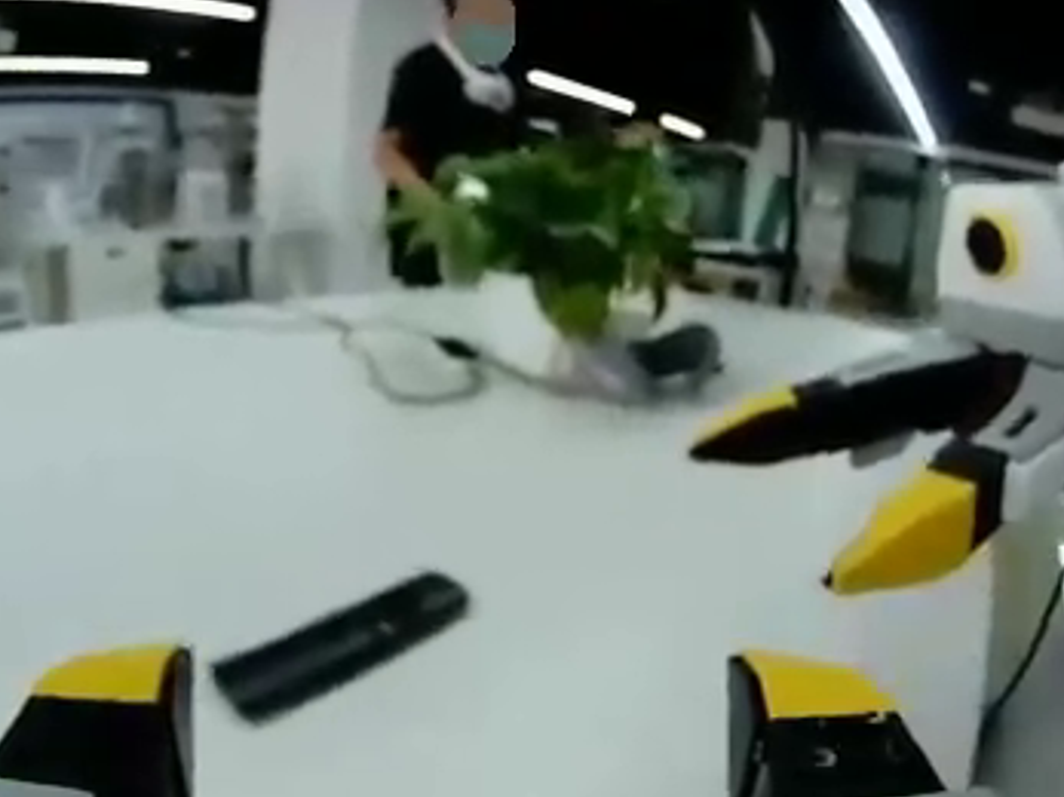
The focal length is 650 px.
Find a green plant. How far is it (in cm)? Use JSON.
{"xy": [581, 216], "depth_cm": 71.0}
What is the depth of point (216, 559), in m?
0.370
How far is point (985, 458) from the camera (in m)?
0.146
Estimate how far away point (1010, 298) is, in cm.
17.0
